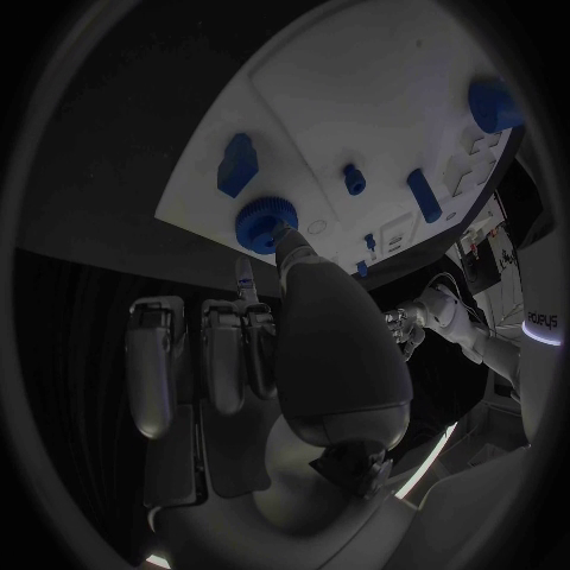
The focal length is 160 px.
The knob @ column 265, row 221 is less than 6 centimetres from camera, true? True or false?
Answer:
False.
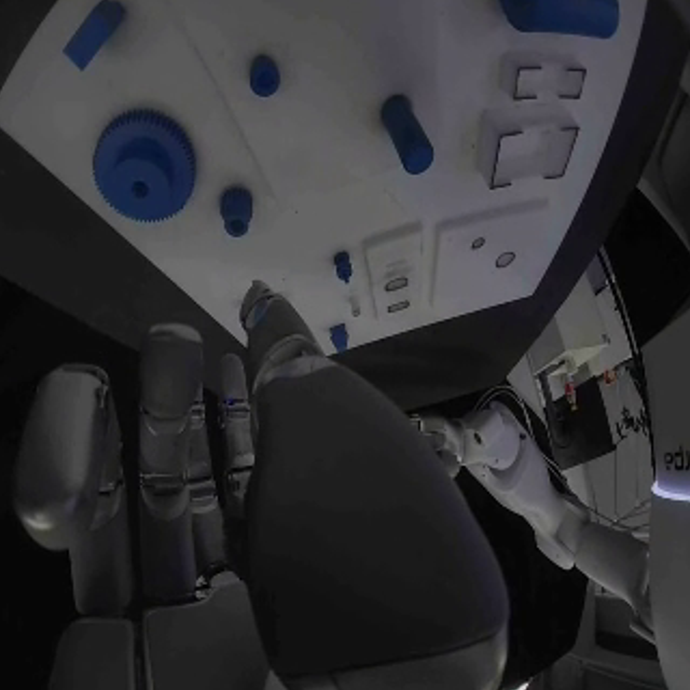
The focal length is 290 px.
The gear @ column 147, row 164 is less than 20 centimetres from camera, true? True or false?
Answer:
True.
